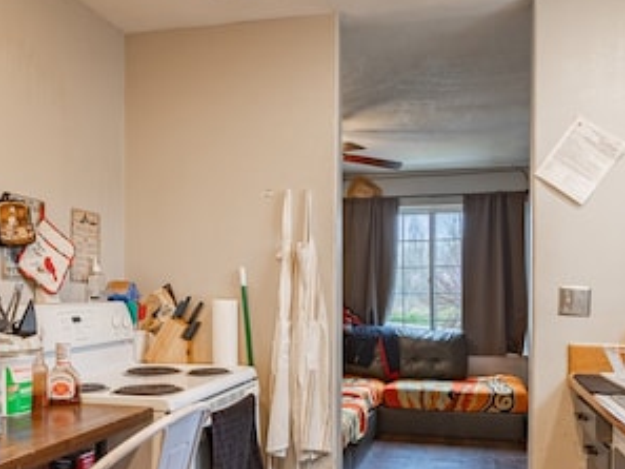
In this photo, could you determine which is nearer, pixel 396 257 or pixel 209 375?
pixel 209 375

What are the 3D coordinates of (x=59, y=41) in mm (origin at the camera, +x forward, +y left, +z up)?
(2427, 960, 746)

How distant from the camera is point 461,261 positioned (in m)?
5.31

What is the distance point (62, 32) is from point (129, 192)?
2.28ft

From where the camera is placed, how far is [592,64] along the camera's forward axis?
2125 millimetres

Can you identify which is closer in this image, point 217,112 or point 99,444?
point 99,444

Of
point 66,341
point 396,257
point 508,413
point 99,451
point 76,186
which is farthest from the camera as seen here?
point 396,257

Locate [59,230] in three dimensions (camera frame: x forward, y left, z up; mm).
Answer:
(2347, 954, 2)

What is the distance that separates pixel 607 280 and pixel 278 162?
1.47 m

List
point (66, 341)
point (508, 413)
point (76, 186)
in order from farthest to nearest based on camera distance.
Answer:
point (508, 413) → point (76, 186) → point (66, 341)

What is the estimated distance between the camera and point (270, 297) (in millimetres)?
2491

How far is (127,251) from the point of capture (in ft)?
8.97

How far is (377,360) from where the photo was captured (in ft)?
16.0

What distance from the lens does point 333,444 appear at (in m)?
2.36

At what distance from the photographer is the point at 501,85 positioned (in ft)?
10.7

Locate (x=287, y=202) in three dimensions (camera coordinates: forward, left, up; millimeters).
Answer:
(2446, 86, 124)

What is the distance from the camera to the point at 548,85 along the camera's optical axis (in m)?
2.17

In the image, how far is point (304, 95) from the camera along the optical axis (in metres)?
2.52

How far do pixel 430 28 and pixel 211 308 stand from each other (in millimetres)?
1629

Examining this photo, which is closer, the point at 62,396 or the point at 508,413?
the point at 62,396

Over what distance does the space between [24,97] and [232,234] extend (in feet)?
2.97

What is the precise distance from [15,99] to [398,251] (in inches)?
157

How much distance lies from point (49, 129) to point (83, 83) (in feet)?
1.01
